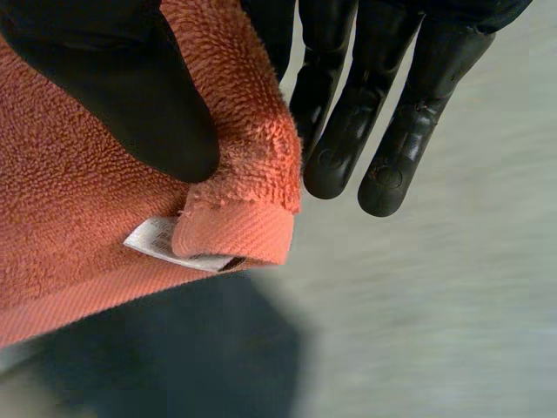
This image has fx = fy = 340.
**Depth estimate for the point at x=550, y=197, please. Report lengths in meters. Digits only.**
0.507

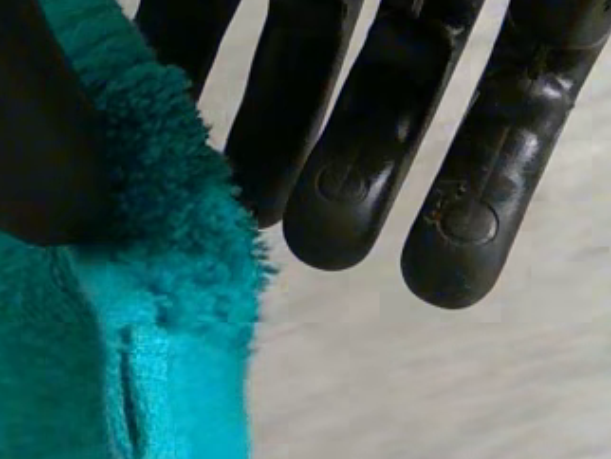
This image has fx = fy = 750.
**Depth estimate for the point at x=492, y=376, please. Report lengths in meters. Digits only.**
0.580

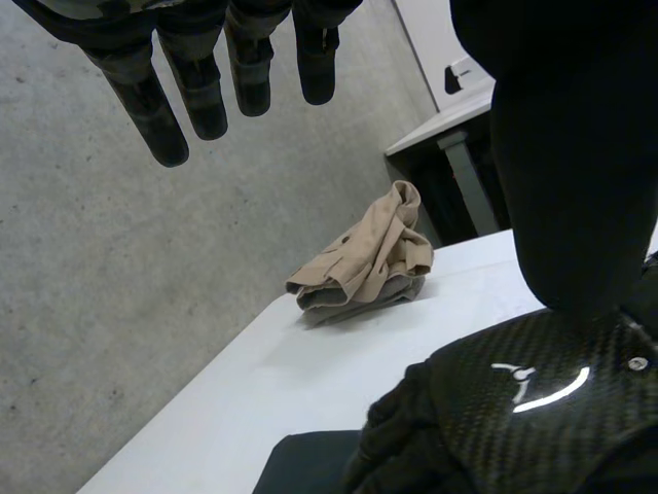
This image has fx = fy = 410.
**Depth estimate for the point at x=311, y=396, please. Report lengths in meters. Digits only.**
0.507

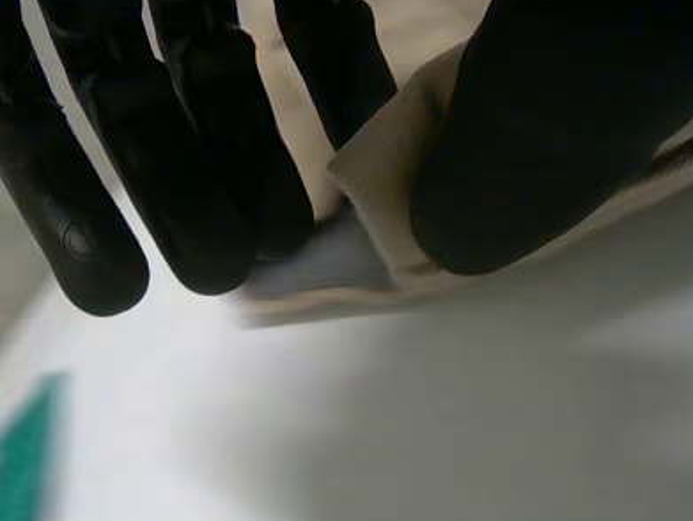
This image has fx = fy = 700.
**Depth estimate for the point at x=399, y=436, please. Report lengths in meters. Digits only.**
0.175

